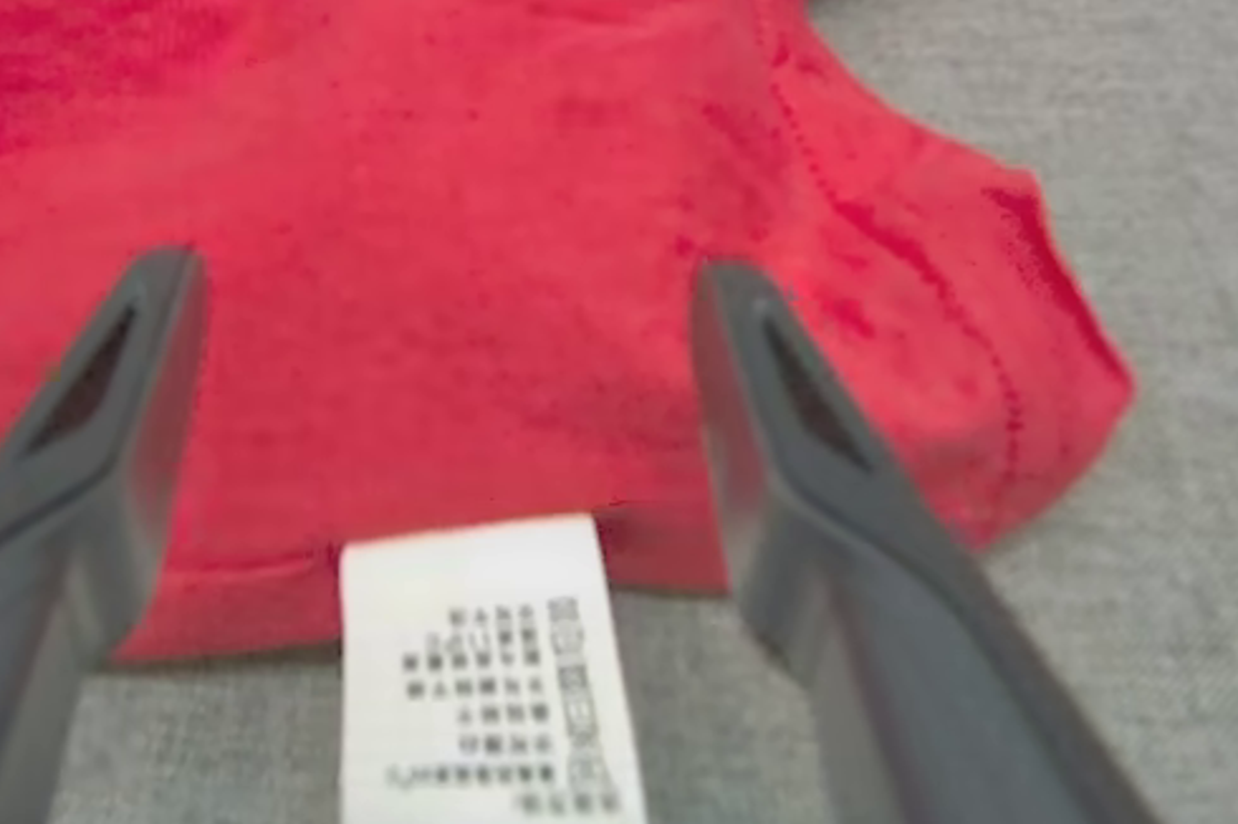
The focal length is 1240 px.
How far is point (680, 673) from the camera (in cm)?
13.0
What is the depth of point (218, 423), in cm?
13.0
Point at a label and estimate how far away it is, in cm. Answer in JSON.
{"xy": [493, 683], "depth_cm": 11.4}
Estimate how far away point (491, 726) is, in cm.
11.2
